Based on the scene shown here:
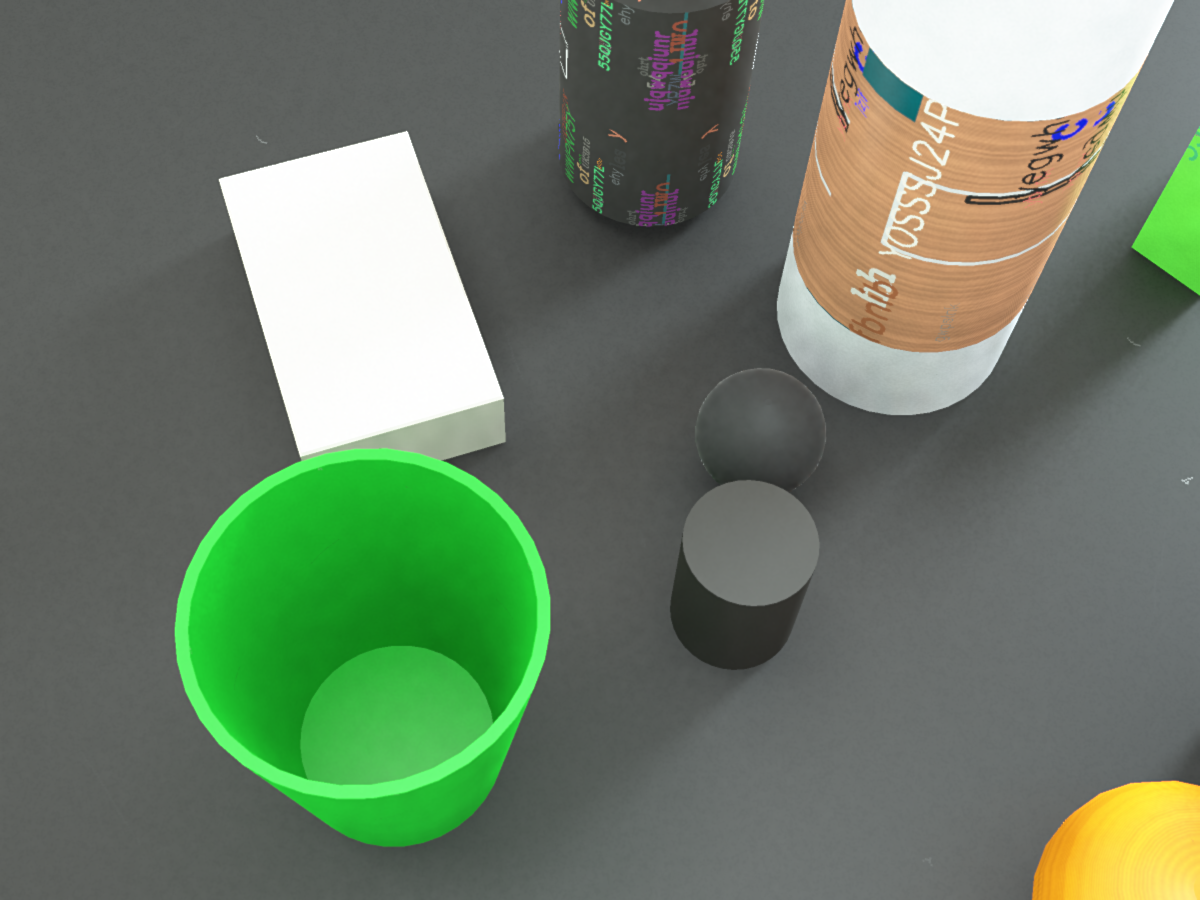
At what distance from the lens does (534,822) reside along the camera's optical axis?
18.31 inches

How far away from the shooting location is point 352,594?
45.4cm

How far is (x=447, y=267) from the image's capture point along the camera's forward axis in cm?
51.3

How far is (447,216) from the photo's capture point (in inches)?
21.97

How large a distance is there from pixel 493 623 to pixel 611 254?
162mm

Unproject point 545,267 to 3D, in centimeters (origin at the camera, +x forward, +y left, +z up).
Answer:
(55.0, 1.8, 6.1)

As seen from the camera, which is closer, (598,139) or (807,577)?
(807,577)

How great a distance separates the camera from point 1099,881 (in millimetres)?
407

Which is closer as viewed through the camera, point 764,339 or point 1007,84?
point 1007,84

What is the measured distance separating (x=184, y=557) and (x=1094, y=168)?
0.336m

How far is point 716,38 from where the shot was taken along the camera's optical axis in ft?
1.553

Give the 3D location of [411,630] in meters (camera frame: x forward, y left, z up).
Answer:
(0.476, 0.055, -0.052)

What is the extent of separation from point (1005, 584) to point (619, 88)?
0.627 feet

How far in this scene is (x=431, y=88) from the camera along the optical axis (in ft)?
1.912

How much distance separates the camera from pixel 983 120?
0.396 m

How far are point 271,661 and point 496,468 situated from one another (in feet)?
0.347

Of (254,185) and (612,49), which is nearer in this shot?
(612,49)
